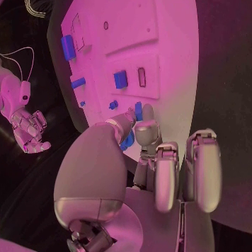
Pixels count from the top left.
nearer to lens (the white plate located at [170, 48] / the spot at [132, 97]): the white plate located at [170, 48]
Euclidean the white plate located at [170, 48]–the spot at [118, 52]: 93 mm
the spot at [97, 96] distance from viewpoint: 270 mm
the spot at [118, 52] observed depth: 158 mm
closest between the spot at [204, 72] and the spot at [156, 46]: the spot at [204, 72]
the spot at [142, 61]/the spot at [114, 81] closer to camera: the spot at [142, 61]
